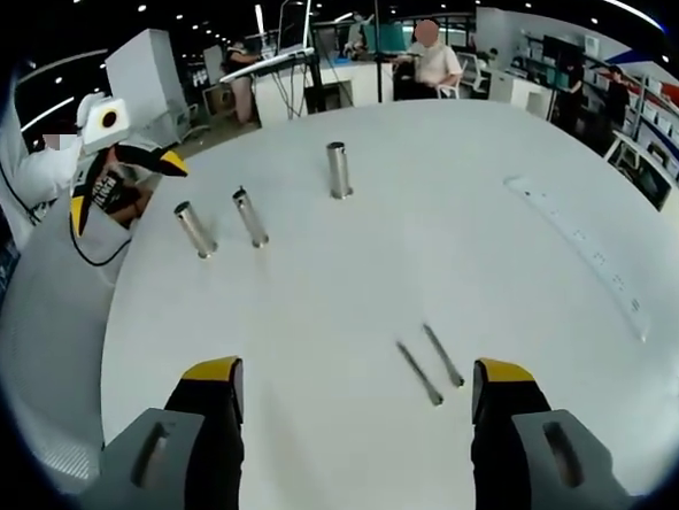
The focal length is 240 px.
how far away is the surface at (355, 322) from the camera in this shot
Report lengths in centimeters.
Looks like 17.6 cm.
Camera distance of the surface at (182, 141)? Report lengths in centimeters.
Around 307.5 cm.
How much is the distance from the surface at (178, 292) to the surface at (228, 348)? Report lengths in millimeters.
roughly 97 mm
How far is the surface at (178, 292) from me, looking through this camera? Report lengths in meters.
I'd say 0.213 m.
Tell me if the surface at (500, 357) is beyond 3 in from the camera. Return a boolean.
true
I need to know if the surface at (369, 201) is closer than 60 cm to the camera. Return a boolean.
true
